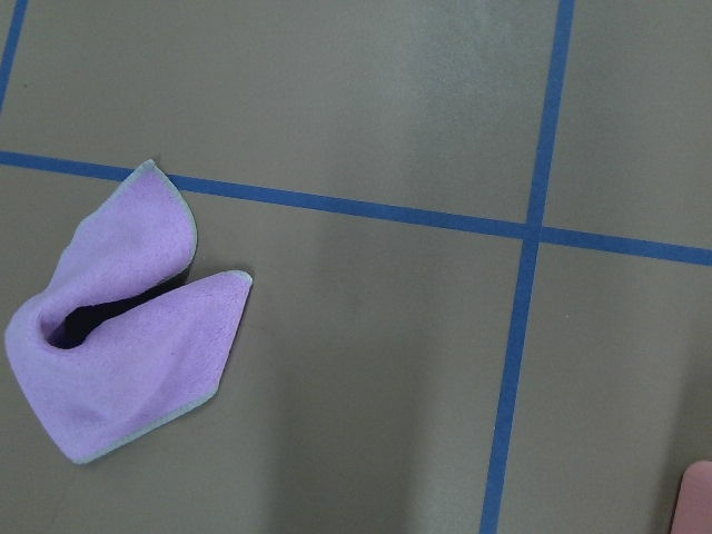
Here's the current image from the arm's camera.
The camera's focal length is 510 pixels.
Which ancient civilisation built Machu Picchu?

The Inca

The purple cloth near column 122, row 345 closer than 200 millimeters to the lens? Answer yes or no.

no

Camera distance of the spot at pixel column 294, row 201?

345 millimeters

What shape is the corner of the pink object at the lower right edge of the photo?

Rounded

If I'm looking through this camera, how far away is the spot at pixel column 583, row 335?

313 millimeters

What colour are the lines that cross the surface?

The lines are blue.

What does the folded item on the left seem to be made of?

Soft fabric

